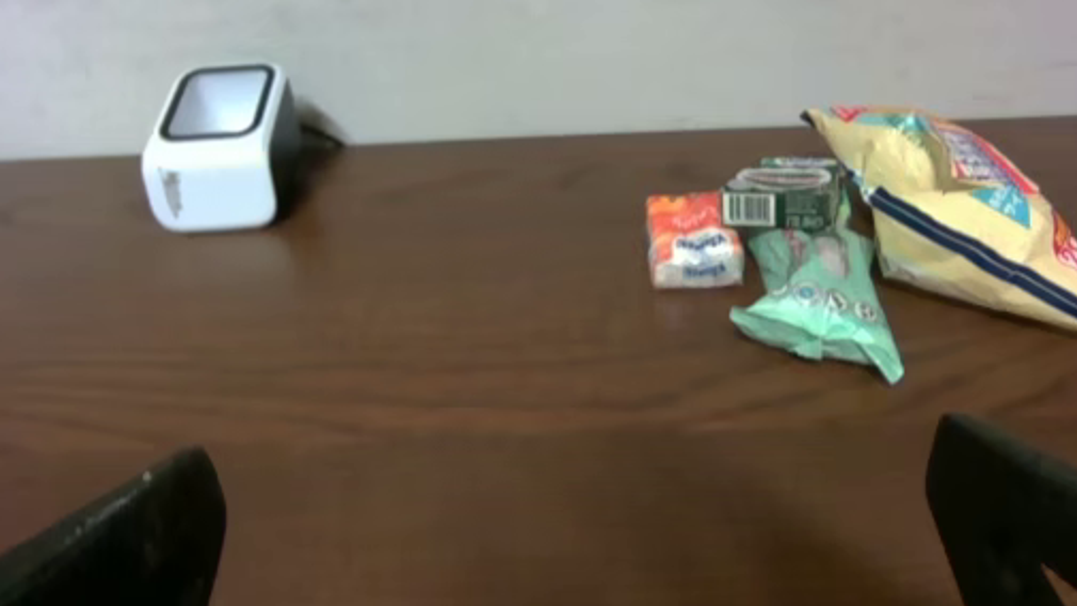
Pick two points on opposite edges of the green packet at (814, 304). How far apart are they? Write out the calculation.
True size ≈ 7.2 cm
Endpoints: (736, 325), (872, 289)
Size in pixels = √((872 − 736)² + (325 − 289)²) = 141 px
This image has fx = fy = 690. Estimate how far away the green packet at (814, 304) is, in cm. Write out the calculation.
Depth = focal length × true size ÷ size in pixels = 690 × 7.2 ÷ 141 = 35.2 cm
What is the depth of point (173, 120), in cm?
48.5
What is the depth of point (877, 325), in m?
0.336
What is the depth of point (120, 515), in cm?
7.3
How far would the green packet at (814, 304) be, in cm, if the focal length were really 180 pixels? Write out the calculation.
Depth = focal length × true size ÷ size in pixels = 180 × 7.2 ÷ 141 = 9.2 cm
